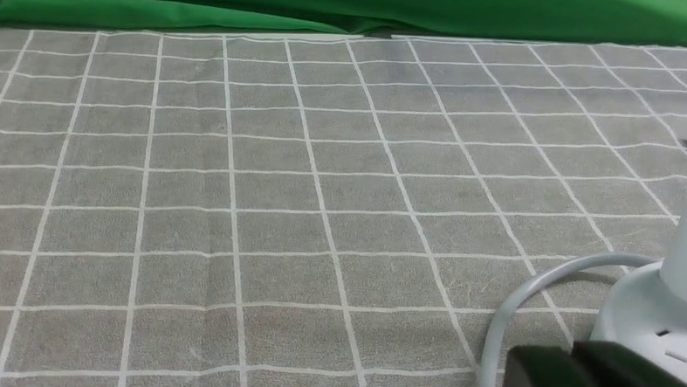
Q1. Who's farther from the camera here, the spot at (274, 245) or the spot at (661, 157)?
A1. spot at (661, 157)

